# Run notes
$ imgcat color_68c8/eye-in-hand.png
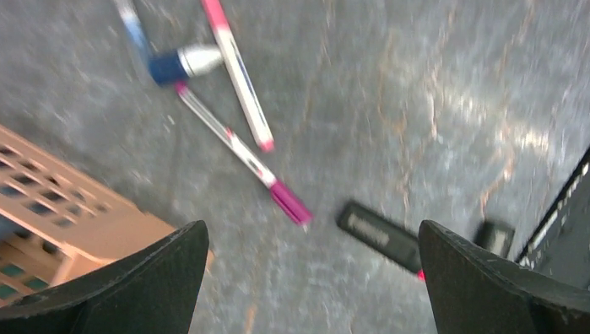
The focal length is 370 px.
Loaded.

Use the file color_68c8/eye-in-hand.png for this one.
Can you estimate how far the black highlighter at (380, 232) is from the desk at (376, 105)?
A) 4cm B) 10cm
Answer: B
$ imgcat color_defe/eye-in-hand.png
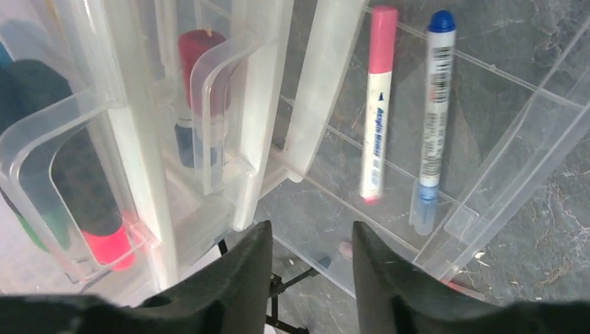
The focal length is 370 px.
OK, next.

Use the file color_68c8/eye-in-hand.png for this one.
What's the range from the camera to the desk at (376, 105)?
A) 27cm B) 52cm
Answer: A
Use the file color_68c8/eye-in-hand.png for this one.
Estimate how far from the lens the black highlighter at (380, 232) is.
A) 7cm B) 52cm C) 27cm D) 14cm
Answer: C
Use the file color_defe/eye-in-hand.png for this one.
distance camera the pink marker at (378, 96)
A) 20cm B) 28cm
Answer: A
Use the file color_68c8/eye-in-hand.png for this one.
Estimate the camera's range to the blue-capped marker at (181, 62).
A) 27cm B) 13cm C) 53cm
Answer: A
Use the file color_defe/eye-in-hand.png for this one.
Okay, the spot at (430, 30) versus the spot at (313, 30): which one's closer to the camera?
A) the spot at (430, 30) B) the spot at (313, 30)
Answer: A
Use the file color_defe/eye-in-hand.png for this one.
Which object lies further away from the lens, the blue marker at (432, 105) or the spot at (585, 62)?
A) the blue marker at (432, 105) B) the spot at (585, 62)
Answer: A
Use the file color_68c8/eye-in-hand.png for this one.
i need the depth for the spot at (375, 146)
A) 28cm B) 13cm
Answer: A
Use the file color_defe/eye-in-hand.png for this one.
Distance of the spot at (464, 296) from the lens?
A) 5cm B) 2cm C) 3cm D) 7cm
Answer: D
